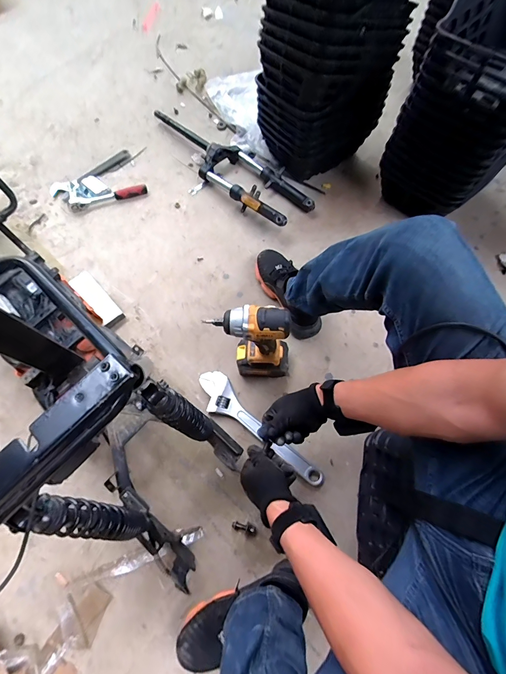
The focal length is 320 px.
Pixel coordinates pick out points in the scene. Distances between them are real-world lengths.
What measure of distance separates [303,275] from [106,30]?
1718mm

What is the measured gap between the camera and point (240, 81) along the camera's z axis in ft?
4.185

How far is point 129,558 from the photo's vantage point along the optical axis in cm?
65.1

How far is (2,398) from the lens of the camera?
2.570 ft

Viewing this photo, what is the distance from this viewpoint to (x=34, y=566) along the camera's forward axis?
2.134ft

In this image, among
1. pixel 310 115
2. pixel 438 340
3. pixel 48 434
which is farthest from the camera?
pixel 310 115

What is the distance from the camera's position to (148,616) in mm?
623

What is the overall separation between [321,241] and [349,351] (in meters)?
0.347

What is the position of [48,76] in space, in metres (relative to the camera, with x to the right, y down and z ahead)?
(-0.807, -1.027, 1.269)

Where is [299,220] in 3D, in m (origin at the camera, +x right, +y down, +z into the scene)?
(0.143, -0.363, 1.002)

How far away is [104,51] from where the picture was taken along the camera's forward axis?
1.422 meters

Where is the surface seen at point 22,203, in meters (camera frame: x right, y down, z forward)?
(-0.752, -0.436, 1.048)

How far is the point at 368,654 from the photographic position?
29.3cm

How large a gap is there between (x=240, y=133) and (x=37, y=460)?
1.210m

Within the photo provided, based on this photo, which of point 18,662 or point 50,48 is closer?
point 18,662

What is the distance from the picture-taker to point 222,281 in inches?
36.17

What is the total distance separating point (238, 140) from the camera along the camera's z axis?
114.1cm

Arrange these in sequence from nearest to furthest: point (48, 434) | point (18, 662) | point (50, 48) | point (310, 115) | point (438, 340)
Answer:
1. point (48, 434)
2. point (438, 340)
3. point (18, 662)
4. point (310, 115)
5. point (50, 48)

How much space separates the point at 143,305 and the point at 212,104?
0.868 meters

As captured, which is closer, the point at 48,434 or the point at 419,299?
the point at 48,434

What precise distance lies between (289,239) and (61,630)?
1.039 meters

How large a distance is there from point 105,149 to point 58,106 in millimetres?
315
